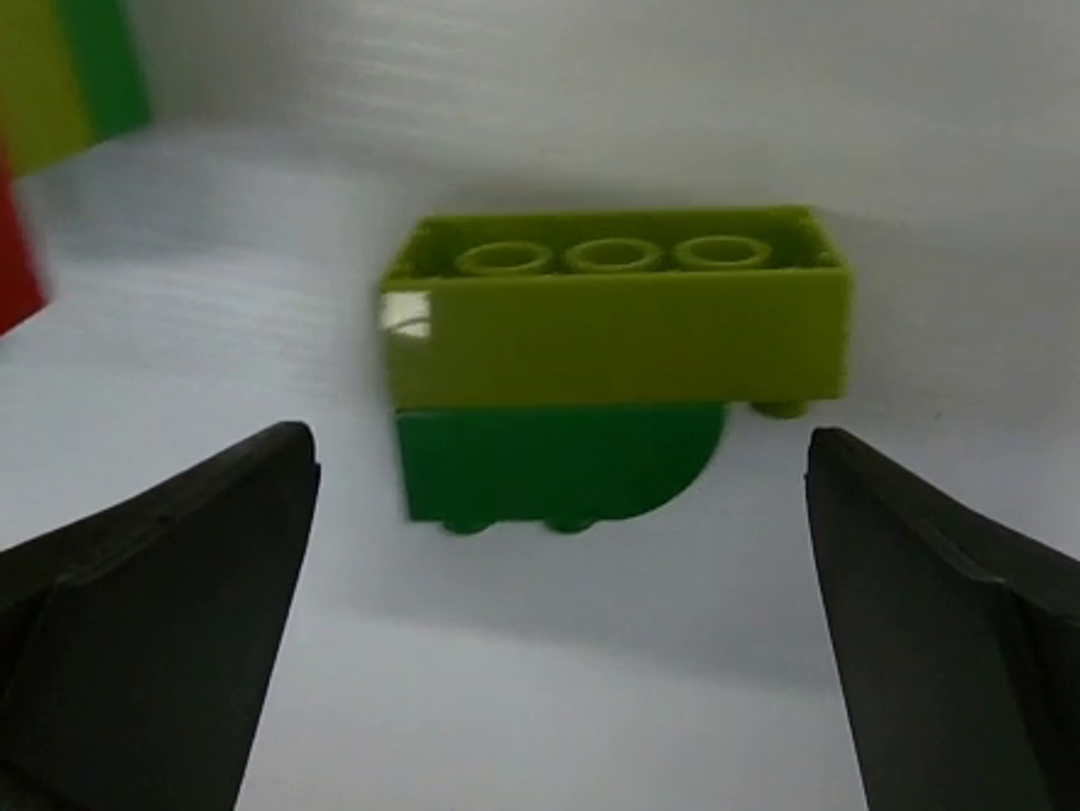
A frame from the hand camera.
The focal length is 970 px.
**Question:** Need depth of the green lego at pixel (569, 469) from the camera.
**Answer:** About 137 mm

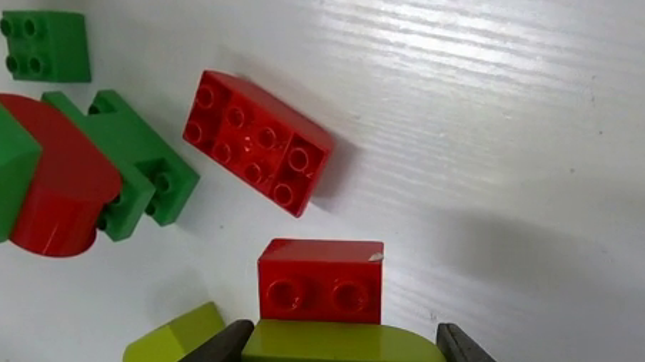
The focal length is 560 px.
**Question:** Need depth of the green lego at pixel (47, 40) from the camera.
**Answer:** About 251 mm

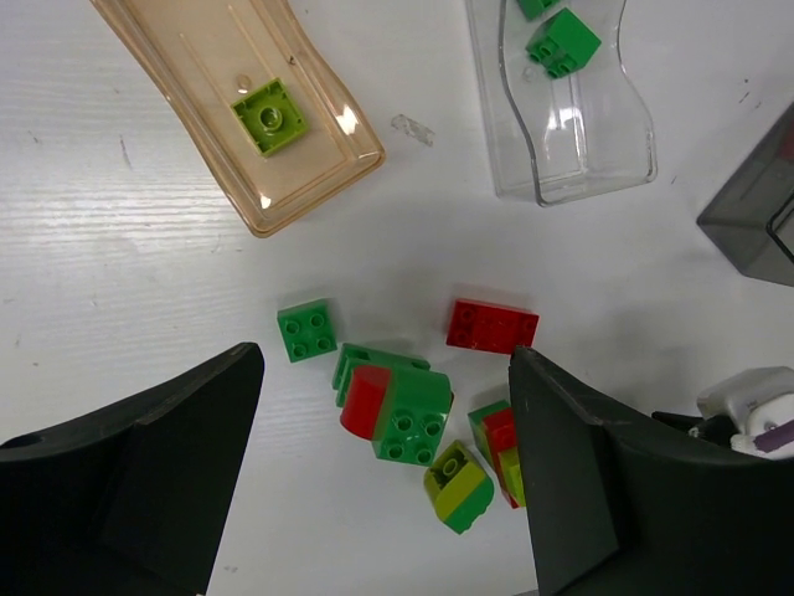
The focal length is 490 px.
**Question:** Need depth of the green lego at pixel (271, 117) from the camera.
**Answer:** About 284 mm

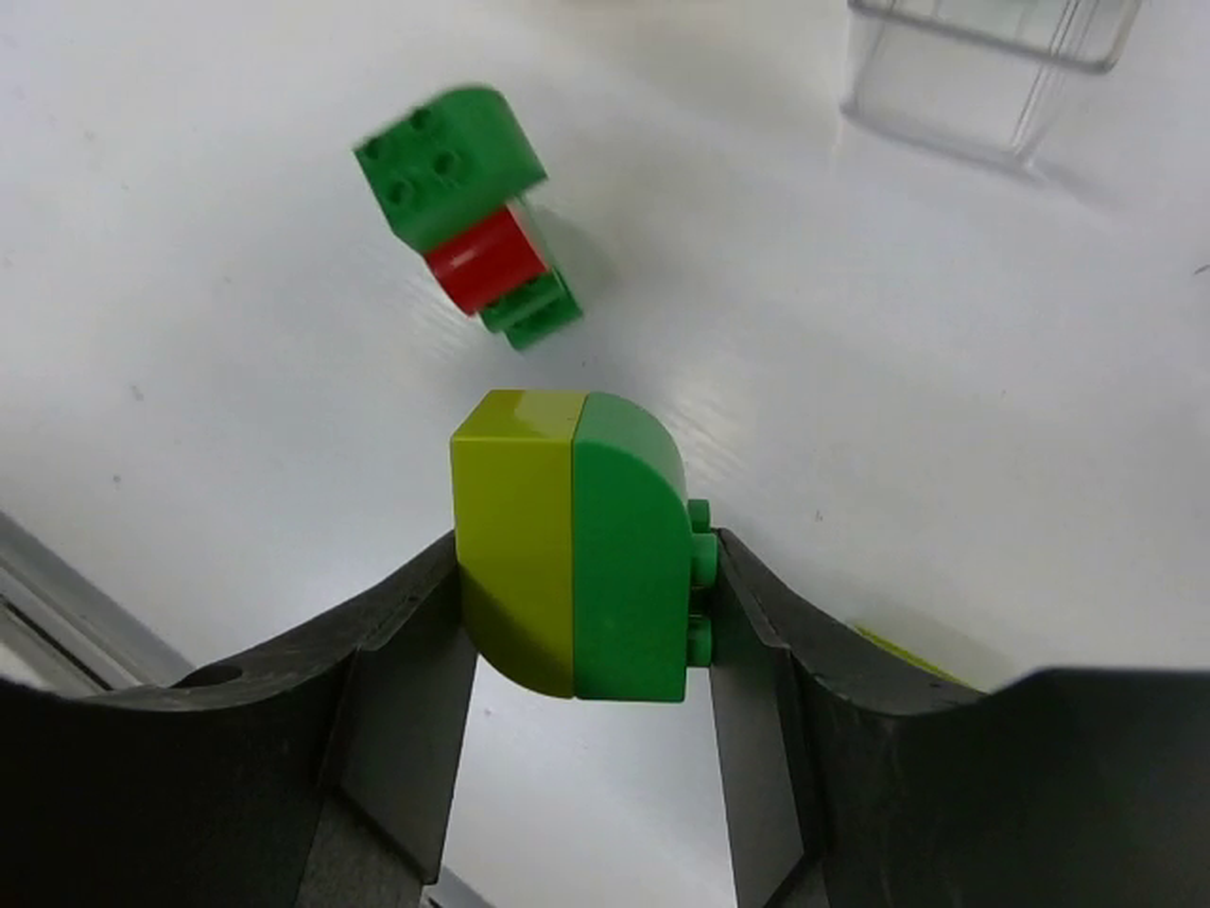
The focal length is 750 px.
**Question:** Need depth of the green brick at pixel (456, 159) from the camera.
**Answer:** About 212 mm

